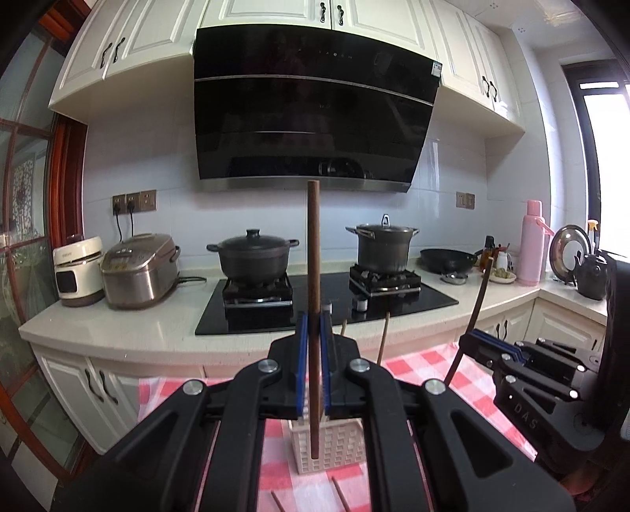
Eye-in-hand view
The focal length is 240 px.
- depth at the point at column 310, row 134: 31.6 in
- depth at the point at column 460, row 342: 6.5 in
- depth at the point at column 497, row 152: 44.0 in
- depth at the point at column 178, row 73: 23.0 in
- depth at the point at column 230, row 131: 28.8 in
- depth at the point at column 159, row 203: 35.7 in
